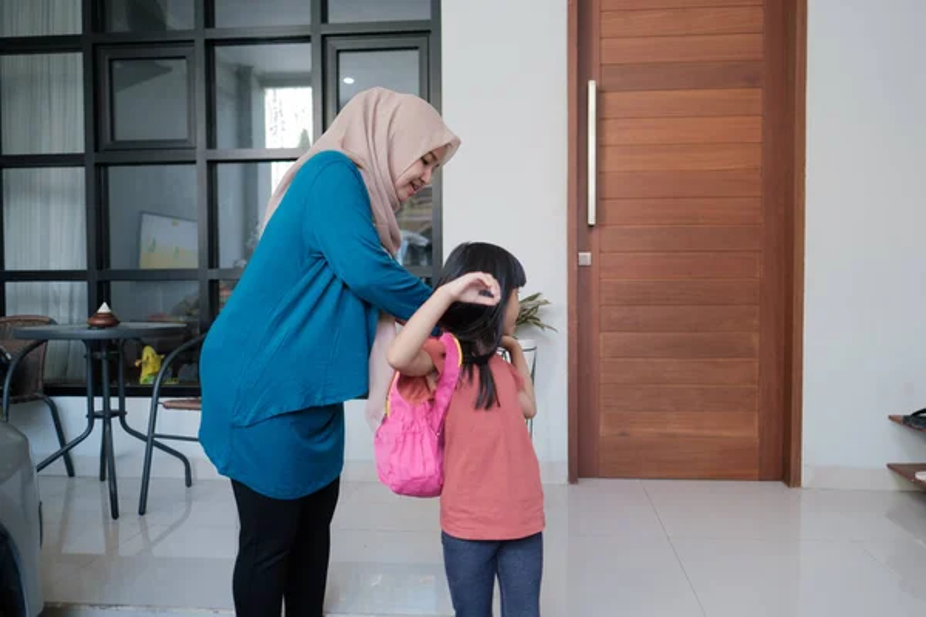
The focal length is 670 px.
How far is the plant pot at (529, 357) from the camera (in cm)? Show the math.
Edges: (519, 337), (533, 380)
True span ≈ 19.3 cm
Apparent span = sqrt((533 - 519)^2 + (380 - 337)^2) = 45 px
Depth = focal length * true span / apparent span = 670 * 19.3 / 45 = 287.4 cm
